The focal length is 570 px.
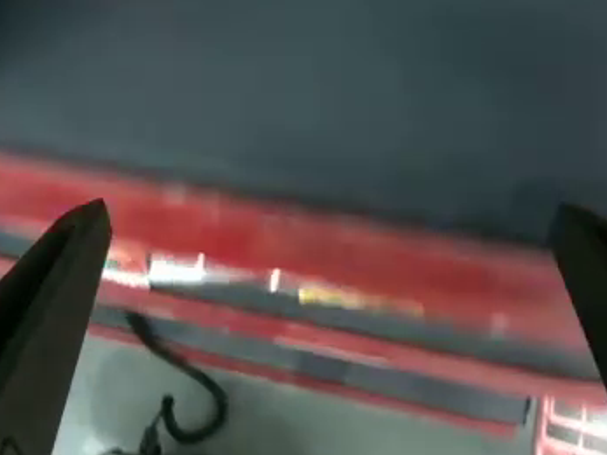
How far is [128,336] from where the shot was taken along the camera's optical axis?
1101 mm

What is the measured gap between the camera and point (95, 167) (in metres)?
0.225

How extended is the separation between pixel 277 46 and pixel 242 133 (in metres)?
0.041

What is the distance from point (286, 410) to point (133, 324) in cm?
32.9

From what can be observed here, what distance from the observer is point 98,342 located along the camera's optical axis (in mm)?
1142

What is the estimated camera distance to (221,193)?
0.709 ft

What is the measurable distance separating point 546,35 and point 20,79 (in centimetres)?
21.4

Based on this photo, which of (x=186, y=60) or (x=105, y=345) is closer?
(x=186, y=60)

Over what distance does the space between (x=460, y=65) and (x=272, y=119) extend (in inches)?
2.94

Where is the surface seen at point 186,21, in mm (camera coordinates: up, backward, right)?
(86, -242, -50)

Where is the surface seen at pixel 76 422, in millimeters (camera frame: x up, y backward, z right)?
(-386, -1108, -451)

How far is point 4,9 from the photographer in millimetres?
254

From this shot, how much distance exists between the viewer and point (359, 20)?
0.233 m

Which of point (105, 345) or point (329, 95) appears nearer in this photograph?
point (329, 95)

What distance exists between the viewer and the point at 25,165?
0.758 ft

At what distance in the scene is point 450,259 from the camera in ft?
0.667

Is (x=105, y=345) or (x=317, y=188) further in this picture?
(x=105, y=345)

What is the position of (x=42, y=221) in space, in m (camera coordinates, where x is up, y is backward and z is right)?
(0.003, -0.250, -0.116)

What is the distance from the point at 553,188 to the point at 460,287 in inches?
1.86

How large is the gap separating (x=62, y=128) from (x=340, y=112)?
0.113 m

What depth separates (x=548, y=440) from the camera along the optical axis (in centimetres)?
91.7
